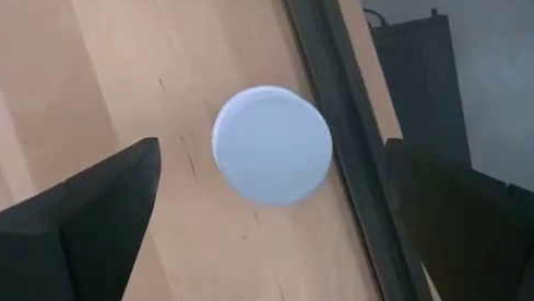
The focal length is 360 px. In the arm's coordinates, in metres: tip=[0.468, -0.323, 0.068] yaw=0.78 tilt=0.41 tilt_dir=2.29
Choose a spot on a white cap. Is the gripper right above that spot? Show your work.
White cap: at (272, 146)
Where the gripper would land: (272, 165)
Gap right in the image ~ 0.000 m
Gap up in the image ~ 0.006 m
Image right, in the arm's axes = (cos(yaw), sin(yaw)) = (cos(0.78), sin(0.78)) = (0.711, 0.703)
Image up, in the arm's axes = (-sin(yaw), cos(yaw)) = (-0.703, 0.711)
Move = gap right * image right + gap up * image up = 0.000 * (0.711, 0.703) + 0.006 * (-0.703, 0.711) = (-0.004, 0.004) m
Goal = tip + move = (0.468, -0.323) + (-0.004, 0.004) = (0.464, -0.319) m
Length of the move = sqrt((-0.004)**2 + 0.004**2) = 0.006 m
Lined up (within 0.02 m)? 0.006 < 0.02, so yes
